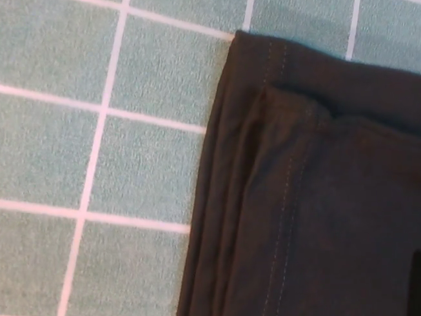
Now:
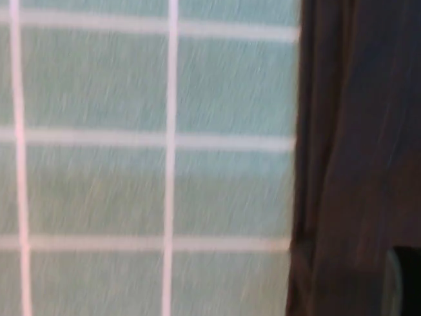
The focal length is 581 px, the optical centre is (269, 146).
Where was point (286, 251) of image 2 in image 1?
out of view
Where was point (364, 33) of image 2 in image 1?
out of view
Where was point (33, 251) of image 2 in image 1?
out of view
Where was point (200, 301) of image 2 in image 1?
out of view
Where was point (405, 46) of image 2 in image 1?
out of view
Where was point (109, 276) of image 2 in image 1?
out of view
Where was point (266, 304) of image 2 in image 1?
out of view
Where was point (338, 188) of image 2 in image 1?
out of view
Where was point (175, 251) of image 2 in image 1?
out of view
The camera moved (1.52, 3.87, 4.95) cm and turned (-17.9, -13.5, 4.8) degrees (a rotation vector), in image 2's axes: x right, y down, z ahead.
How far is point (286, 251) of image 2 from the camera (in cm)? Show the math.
Same point in image 1: out of view, so can't triangulate
Depth by eye ≈ 20.9 cm
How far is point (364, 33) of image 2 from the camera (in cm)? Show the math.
Same point in image 1: out of view, so can't triangulate
Depth by eye ≈ 19.1 cm
